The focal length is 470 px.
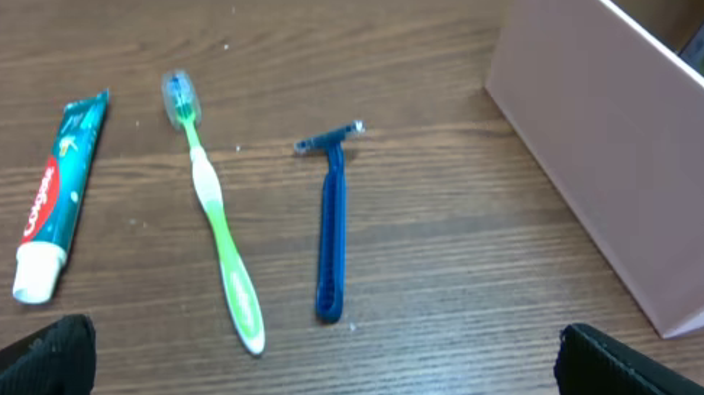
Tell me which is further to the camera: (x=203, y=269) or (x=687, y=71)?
(x=203, y=269)

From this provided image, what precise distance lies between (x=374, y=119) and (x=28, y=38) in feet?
0.93

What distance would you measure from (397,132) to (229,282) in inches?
5.51

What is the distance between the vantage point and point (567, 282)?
23.7cm

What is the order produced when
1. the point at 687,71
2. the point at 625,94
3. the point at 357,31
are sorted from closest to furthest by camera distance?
the point at 687,71
the point at 625,94
the point at 357,31

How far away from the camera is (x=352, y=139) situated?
292mm

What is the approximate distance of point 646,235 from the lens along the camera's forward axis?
0.22 meters

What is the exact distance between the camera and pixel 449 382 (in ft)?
0.68

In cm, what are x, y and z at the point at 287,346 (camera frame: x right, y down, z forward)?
(-2.9, 6.7, 21.3)

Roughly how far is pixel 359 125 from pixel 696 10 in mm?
247

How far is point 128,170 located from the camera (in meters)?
0.27

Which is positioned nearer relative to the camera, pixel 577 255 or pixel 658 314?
pixel 658 314

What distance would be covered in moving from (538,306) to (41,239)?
0.24 metres

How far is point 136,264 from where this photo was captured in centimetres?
23.6

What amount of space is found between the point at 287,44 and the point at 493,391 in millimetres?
270

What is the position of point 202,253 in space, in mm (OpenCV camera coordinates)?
(-77, 29, 240)

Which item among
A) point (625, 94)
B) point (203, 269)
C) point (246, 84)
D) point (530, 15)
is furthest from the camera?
point (246, 84)

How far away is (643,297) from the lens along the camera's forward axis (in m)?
0.23

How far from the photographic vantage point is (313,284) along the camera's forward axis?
0.23 metres

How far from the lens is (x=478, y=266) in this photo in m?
0.24

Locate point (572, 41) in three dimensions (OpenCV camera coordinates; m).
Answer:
(0.109, -0.077, 0.232)

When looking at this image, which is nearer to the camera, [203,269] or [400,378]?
[400,378]

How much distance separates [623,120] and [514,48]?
9.0cm
